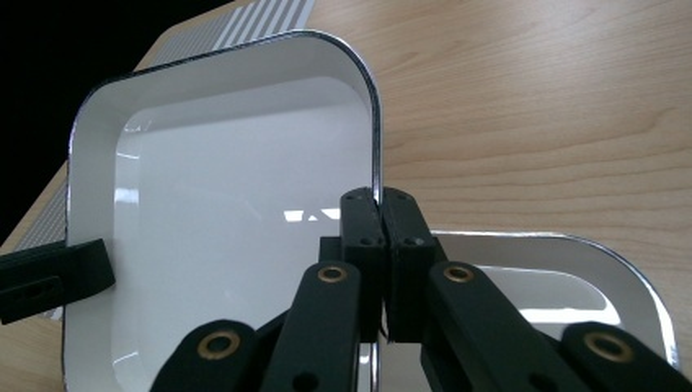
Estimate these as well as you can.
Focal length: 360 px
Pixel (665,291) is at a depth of 130 millimetres.
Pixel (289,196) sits 151 millimetres from the camera.
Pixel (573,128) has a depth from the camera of 188 millimetres.
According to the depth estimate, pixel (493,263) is 167 millimetres from the camera.
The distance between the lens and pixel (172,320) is 167 millimetres.
